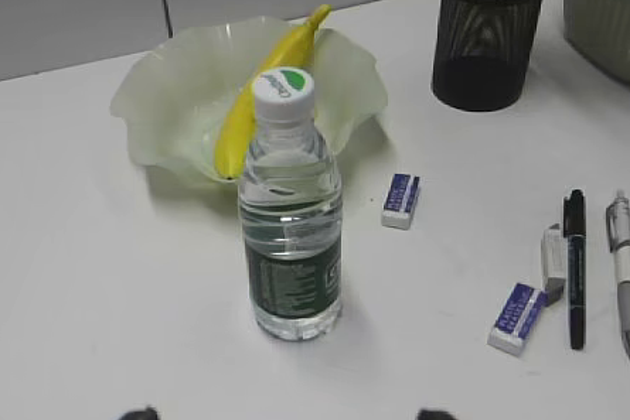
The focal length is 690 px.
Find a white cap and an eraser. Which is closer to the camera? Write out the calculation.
White cap: pixel (283, 89), depth ≈ 33.2 cm
Eraser: pixel (525, 304), depth ≈ 43.8 cm
Depths: 33.2 < 43.8
Closer to the camera: white cap
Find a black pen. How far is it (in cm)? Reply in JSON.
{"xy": [575, 210], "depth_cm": 49.1}
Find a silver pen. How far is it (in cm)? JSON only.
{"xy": [619, 228], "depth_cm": 48.6}
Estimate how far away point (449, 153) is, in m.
0.561
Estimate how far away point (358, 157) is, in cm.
56.6
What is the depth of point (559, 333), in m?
0.435
